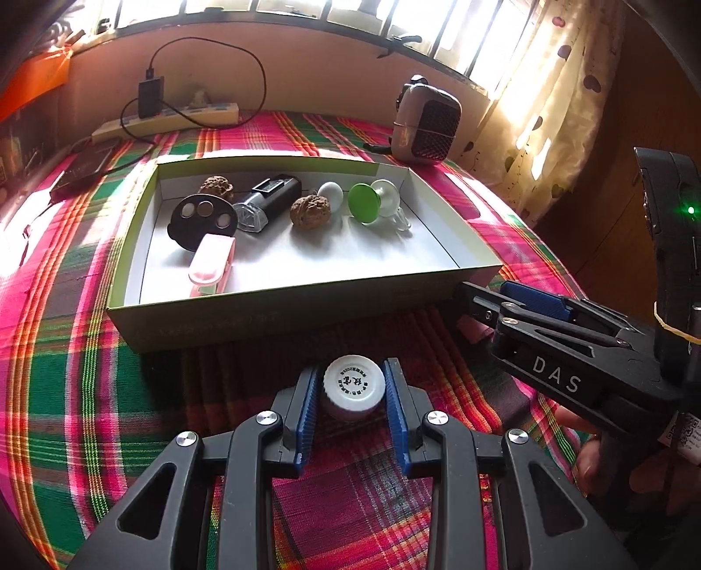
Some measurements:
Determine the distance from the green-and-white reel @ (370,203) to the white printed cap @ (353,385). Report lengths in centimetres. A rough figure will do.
Estimated: 15 cm.

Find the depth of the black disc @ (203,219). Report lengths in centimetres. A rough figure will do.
Roughly 15 cm from the viewpoint.

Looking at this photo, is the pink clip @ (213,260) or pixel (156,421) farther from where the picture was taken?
The pink clip @ (213,260) is further away.

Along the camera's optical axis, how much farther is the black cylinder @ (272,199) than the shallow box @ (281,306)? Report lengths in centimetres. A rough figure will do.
About 6 cm.

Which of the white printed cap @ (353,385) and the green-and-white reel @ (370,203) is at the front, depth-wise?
The white printed cap is closer to the camera.

